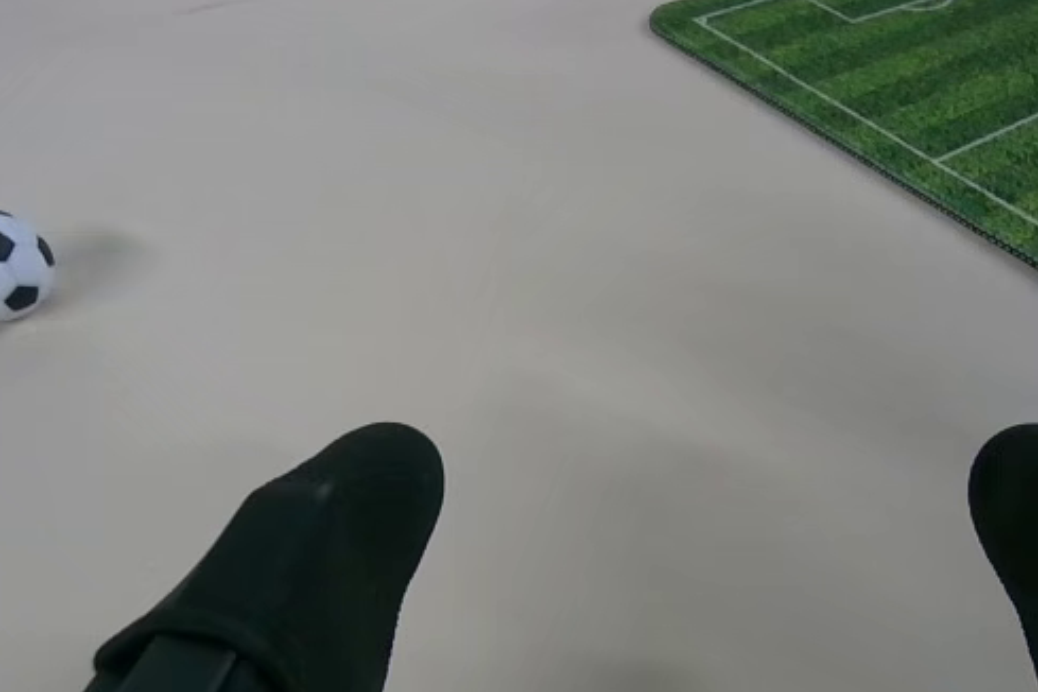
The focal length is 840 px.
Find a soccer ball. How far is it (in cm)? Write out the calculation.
Location: (7, 257)
Endpoints: (11, 217), (11, 319)
Span in pixels = 319 − 217 = 102 px
Physical span ≈ 2.1 cm
Depth = focal length × physical span / span in pixels = 840 × 2.1 / 102 = 17.3 cm
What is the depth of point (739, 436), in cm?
15.7
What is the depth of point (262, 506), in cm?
7.5
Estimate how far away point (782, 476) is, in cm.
15.0
